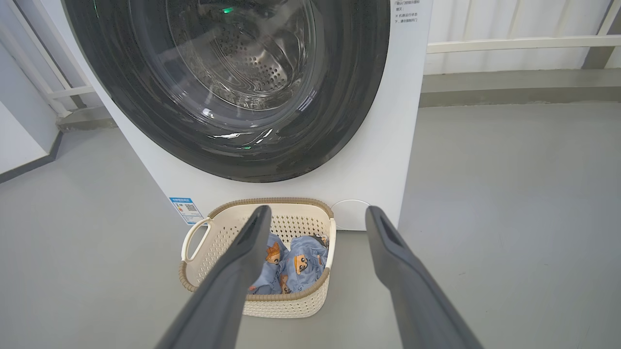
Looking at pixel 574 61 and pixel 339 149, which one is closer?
pixel 339 149

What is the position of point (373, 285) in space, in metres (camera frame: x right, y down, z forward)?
(0.130, 0.231, 0.496)

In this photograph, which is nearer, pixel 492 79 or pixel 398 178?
pixel 398 178

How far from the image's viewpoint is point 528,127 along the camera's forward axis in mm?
877

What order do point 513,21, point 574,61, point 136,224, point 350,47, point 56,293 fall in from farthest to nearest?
point 574,61
point 513,21
point 136,224
point 56,293
point 350,47

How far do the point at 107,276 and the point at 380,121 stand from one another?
74.9 centimetres

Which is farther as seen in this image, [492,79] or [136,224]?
[492,79]

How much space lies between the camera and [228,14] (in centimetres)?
37.1

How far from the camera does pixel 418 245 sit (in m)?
0.555

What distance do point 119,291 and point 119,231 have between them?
231 mm

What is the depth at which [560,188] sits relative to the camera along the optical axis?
2.060 feet

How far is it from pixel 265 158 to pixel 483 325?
48.5cm

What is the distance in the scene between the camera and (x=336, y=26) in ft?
0.966

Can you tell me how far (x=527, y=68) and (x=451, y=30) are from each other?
48.7cm

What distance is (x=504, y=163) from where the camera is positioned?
0.737 m

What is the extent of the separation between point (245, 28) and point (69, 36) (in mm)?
283

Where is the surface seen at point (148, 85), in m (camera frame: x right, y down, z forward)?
(-0.279, -0.153, 0.407)

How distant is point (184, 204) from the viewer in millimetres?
615

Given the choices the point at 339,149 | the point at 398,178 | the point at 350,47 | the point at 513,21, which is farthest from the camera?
the point at 513,21

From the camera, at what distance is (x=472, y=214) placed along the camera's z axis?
605 mm

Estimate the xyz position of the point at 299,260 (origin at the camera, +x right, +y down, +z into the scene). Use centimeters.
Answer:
(-2.2, 16.3, 45.6)

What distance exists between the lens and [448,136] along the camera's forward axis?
89.6cm

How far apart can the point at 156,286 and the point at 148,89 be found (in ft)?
1.466
